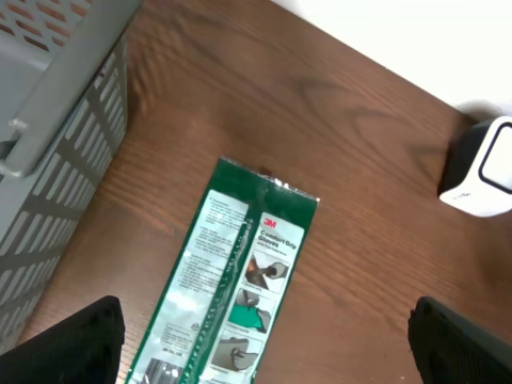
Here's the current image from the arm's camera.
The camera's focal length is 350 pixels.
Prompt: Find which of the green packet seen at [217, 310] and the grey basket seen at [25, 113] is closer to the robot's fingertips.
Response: If you compare the green packet and the grey basket, the one nearest the gripper jaws is the grey basket.

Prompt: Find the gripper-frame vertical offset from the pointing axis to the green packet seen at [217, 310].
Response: The up/down move of the end effector in its own frame that lines it up with the green packet seen at [217, 310] is 224 mm down.

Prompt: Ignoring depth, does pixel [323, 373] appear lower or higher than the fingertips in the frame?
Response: In the frame, pixel [323, 373] appears lower than the fingertips.

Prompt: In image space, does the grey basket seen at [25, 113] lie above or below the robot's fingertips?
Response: In the image, the grey basket seen at [25, 113] is above the robot's fingertips.

